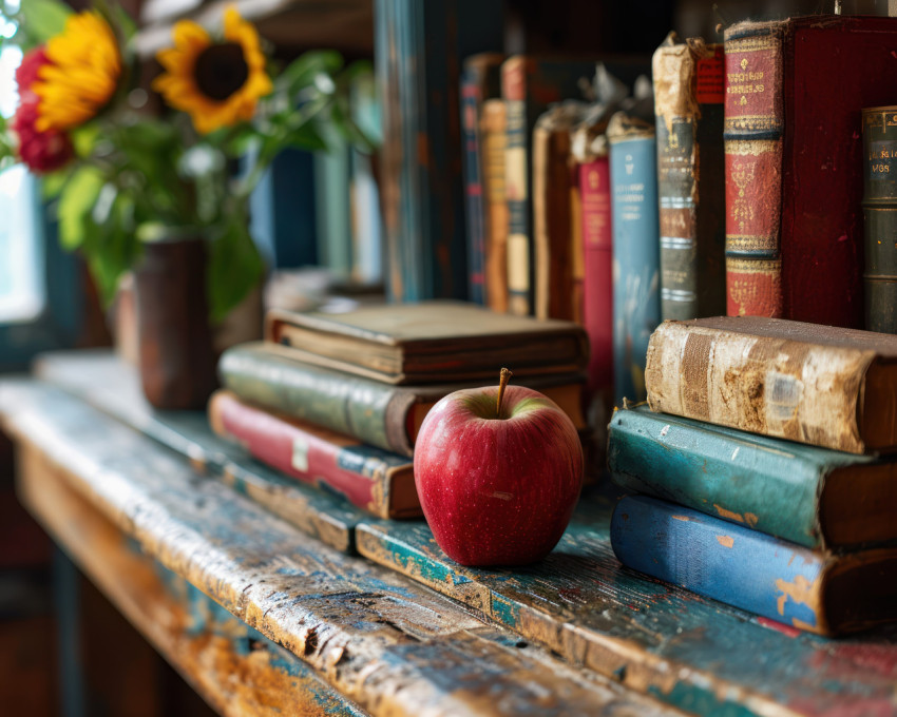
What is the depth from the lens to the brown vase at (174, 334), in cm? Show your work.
Opposite edges: (167, 240), (181, 409)
Real span across the line of sight: about 20.4 cm
Apparent span = sqrt((181 - 167)^2 + (409 - 240)^2) = 170 px
Focal length: about 980 px
Distance from the camera = focal length * real span / apparent span = 980 * 20.4 / 170 = 117.6 cm
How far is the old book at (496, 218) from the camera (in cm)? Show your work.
Opposite edges: (492, 98), (497, 311)
Real span across the line of sight: about 19.7 cm
Apparent span = sqrt((497 - 492)^2 + (311 - 98)^2) = 213 px
Distance from the camera = focal length * real span / apparent span = 980 * 19.7 / 213 = 90.6 cm
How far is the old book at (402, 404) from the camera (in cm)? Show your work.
Opposite edges: (222, 383), (584, 427)
Real span across the line of sight: about 27.9 cm
Apparent span = sqrt((584 - 222)^2 + (427 - 383)^2) = 365 px
Distance from the camera = focal length * real span / apparent span = 980 * 27.9 / 365 = 74.9 cm
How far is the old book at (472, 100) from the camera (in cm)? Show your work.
Opposite edges: (486, 52), (469, 298)
Real span across the line of sight: about 23.4 cm
Apparent span = sqrt((486 - 469)^2 + (298 - 52)^2) = 247 px
Distance from the camera = focal length * real span / apparent span = 980 * 23.4 / 247 = 92.8 cm
